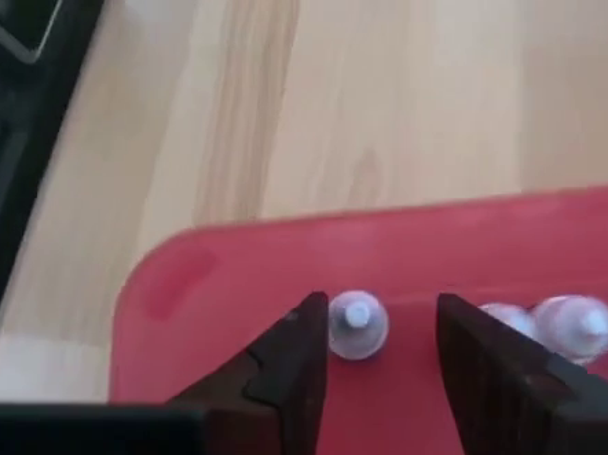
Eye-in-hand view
Along the gripper's pointing direction, the red tray near column 249, row 275 lies ahead of the fingertips by 4.7 centimeters.
The lateral move that lines the hand up with the small bottle near column 356, row 327 is 0.7 centimeters left.
Measured along the approach axis, the fingertips are short of the small bottle near column 356, row 327 by 0.6 centimeters.
The up/down move of the end effector in its own frame that lines it up with the small bottle near column 356, row 327 is 0.5 centimeters down.
